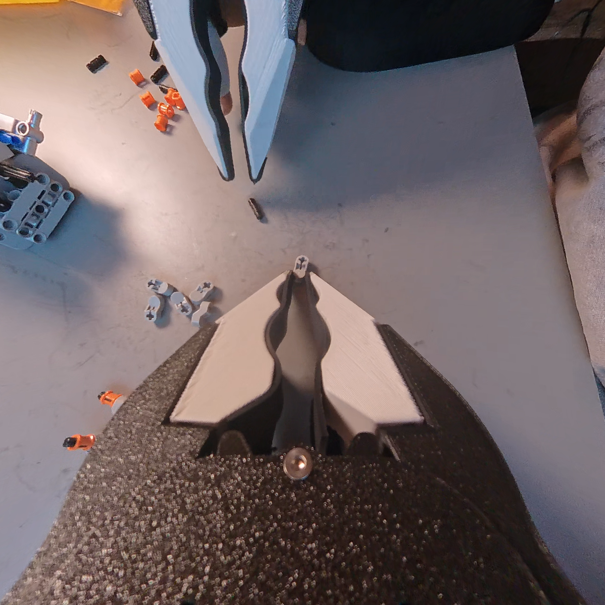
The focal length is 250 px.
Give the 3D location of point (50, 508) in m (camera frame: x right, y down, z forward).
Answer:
(-0.130, 0.107, 0.132)

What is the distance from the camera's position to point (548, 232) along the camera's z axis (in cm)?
15.5

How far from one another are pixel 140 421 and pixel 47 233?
0.175 meters

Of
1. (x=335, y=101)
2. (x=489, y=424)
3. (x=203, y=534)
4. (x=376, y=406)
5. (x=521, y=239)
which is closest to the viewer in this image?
(x=203, y=534)

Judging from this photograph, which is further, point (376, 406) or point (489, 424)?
point (489, 424)

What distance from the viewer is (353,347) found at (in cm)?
8.6

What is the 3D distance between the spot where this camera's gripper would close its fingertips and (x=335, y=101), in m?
0.139

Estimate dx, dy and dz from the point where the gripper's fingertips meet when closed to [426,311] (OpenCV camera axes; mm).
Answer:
(72, 20, -5)

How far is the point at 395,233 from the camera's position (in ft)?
0.524

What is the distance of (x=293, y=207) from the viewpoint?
0.167 meters

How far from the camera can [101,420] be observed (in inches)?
5.55

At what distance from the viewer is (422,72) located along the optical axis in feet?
0.616

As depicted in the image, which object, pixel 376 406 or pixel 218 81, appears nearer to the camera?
pixel 376 406

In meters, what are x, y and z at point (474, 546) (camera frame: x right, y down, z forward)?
(0.028, 0.040, 0.042)

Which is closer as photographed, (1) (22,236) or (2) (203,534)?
(2) (203,534)

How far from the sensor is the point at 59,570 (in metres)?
0.041

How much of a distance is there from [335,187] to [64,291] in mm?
185

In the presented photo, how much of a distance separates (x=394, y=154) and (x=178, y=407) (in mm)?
192

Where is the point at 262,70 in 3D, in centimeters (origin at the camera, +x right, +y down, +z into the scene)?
(-1.9, -11.2, 12.3)

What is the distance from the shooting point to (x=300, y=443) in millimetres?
135

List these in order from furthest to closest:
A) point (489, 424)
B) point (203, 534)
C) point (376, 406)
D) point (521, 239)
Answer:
point (521, 239) > point (489, 424) > point (376, 406) > point (203, 534)

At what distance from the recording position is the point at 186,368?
78 mm

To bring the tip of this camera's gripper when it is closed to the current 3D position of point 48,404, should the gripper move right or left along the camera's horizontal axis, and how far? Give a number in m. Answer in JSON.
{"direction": "left", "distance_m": 0.143}

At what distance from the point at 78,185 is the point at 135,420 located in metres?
0.197

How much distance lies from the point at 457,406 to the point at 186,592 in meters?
0.068

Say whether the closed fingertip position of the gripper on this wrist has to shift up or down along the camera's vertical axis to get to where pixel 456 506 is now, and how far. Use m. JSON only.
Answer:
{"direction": "down", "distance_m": 0.052}
